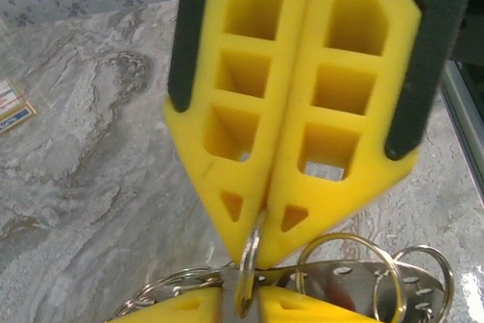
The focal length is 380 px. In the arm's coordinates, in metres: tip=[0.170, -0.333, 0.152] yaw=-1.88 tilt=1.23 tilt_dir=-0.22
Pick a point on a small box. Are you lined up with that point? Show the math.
Small box: at (1, 107)
Going straight down, the gripper lands at: (238, 306)
Error right in the image ≈ -0.298 m
Error up in the image ≈ 0.299 m
Image right, in the arm's axes = (cos(yaw), sin(yaw)) = (cos(-1.88), sin(-1.88)) = (-0.304, -0.953)
Image up, in the arm's axes = (-sin(yaw), cos(yaw)) = (0.953, -0.304)
Move = error right × image right + error up × image up = -0.298 × (-0.304, -0.953) + 0.299 × (0.953, -0.304) = (0.376, 0.193) m
Goal = tip + move = (0.170, -0.333) + (0.376, 0.193) = (0.546, -0.140) m
Length of the move = √(0.376² + 0.193²) = 0.423 m
Lined up (within 0.02 m)? 0.423 ≥ 0.02, so no
